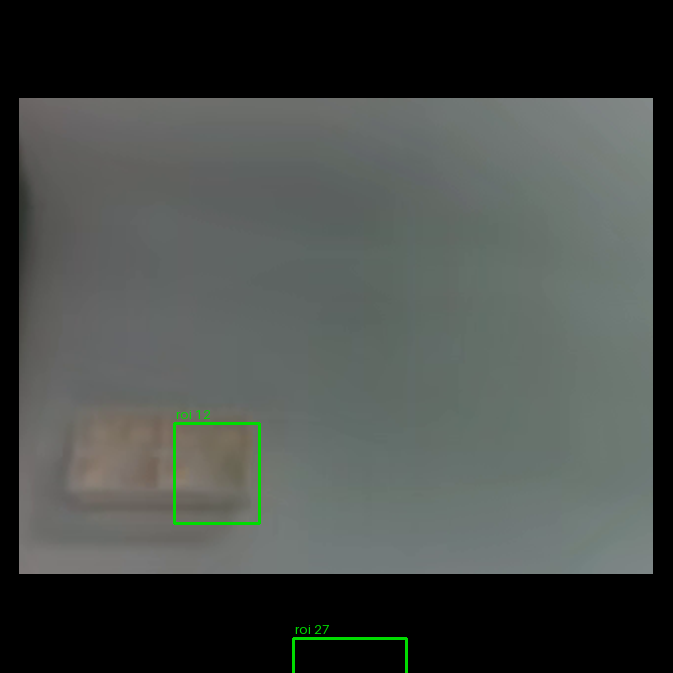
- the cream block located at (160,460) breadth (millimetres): 19
